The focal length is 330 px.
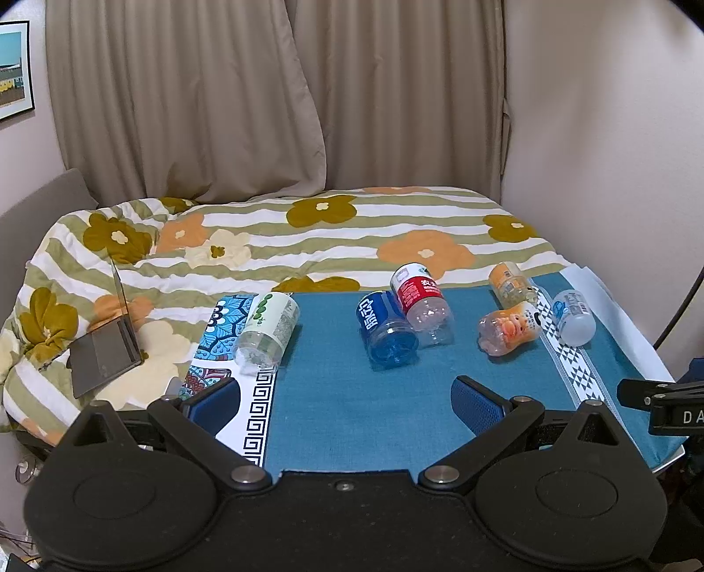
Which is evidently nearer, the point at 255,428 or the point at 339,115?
the point at 255,428

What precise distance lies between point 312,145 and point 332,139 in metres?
0.175

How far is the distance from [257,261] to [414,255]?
19.21 inches

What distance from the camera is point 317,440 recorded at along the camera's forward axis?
340 millimetres

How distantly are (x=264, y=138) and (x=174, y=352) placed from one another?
1.002m

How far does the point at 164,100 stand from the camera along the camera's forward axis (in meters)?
1.100

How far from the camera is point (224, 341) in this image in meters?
0.464

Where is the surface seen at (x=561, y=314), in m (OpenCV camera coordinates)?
(0.326, 0.014, 0.419)

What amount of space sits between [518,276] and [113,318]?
3.371 ft

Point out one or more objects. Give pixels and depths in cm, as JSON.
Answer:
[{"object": "orange cartoon cup", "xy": [510, 328], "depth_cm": 38.3}, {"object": "yellow-orange cup", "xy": [510, 284], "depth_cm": 45.6}, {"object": "red-label cup", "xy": [422, 299], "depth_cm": 43.0}, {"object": "frosted white cup", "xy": [572, 314], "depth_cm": 39.3}, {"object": "wall", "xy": [607, 154], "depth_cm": 71.1}, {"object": "half-open laptop", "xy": [110, 339], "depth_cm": 73.2}]

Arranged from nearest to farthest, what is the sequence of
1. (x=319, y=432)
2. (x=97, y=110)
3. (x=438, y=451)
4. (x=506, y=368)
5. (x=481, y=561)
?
(x=481, y=561) < (x=438, y=451) < (x=319, y=432) < (x=506, y=368) < (x=97, y=110)

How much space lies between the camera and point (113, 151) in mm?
1170

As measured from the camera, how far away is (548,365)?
394mm

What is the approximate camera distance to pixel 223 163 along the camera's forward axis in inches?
52.59

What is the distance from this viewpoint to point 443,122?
131.7cm

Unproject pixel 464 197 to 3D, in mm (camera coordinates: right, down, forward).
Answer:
(516, -467, 1308)

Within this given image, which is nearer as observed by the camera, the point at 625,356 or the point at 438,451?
the point at 438,451

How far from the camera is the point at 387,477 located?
0.062 metres
